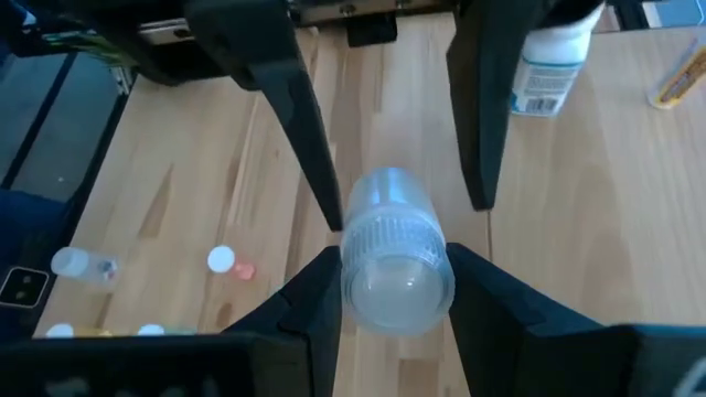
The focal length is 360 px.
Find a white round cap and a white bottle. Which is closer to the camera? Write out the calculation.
White round cap: pixel (70, 260), depth: about 39.3 cm
White bottle: pixel (555, 50), depth: about 20.8 cm
Depths: 20.8 < 39.3
Answer: white bottle
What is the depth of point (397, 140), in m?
0.447
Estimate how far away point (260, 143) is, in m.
0.485
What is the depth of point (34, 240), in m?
0.452
